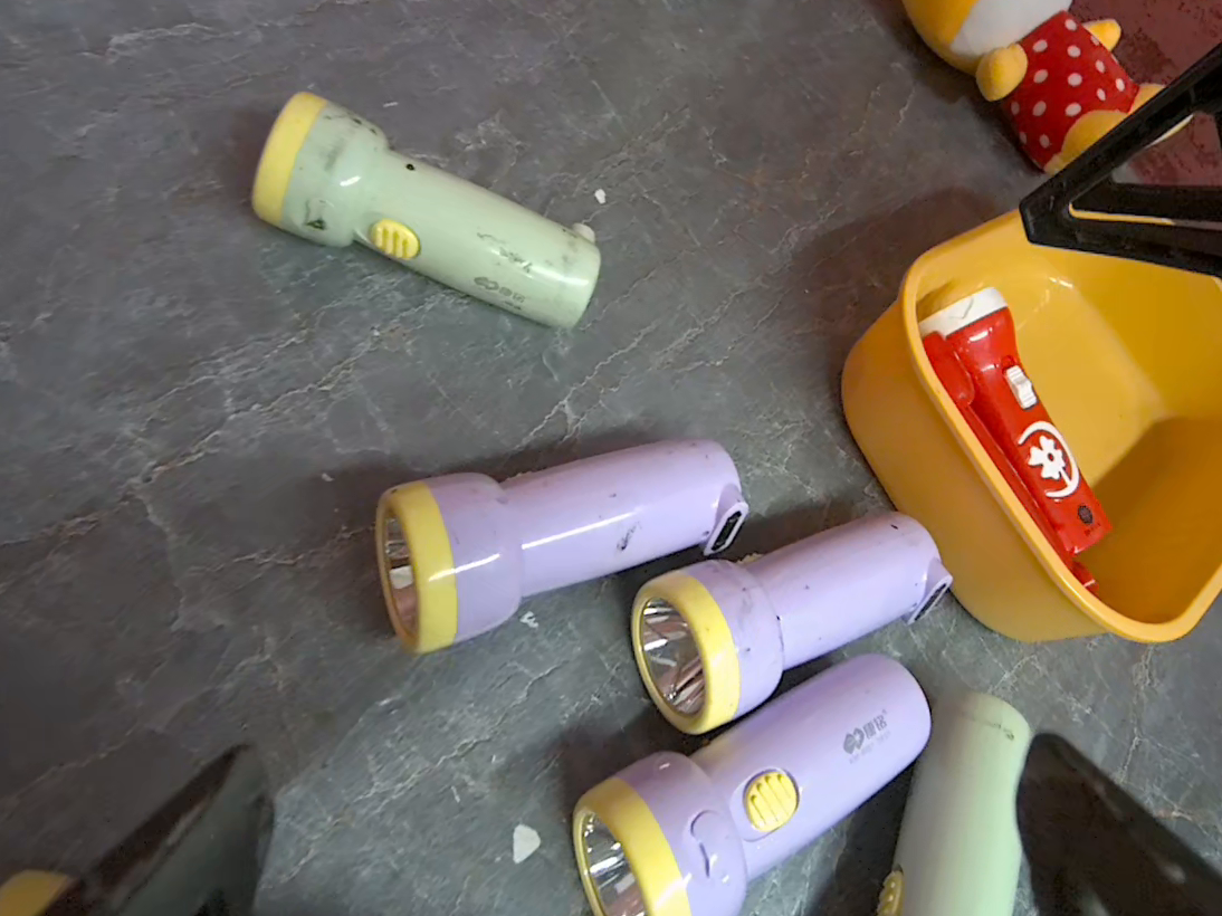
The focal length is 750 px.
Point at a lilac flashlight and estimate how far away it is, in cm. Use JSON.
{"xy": [686, 823], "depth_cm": 19.9}
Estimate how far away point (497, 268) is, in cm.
27.4
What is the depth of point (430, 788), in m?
0.219
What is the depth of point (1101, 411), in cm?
42.1
